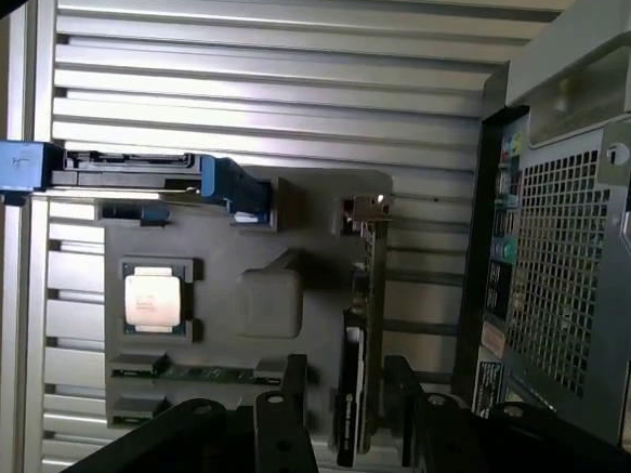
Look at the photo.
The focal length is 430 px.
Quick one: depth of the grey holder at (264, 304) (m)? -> Depth: 0.183 meters.
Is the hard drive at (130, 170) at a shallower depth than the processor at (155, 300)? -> Yes.
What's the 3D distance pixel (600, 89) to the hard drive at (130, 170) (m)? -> Just about 0.218 meters.
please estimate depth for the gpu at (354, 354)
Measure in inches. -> Approximately 9.8 inches.
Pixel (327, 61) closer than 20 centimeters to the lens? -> No.
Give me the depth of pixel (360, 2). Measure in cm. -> Roughly 32.0 centimeters.
